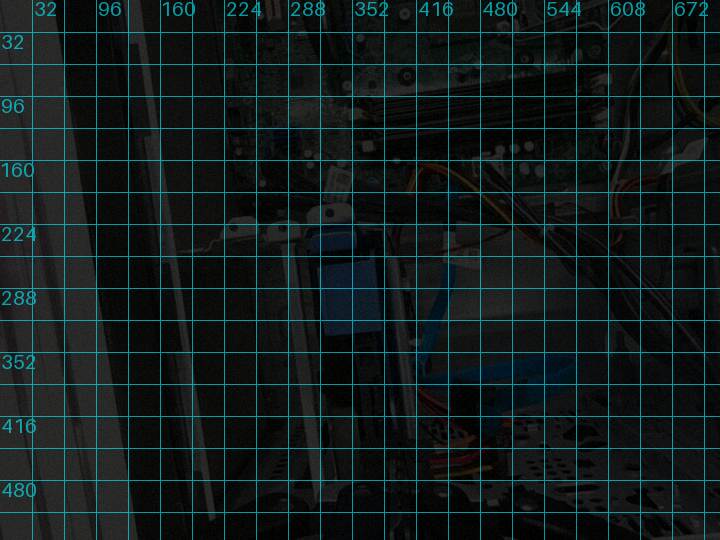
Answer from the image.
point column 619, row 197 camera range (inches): 11.1
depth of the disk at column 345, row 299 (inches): 6.8
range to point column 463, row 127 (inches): 11.5
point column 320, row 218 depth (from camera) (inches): 6.7
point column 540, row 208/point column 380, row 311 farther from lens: point column 540, row 208
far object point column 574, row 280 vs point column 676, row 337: point column 574, row 280
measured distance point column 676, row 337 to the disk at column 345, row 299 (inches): 6.9
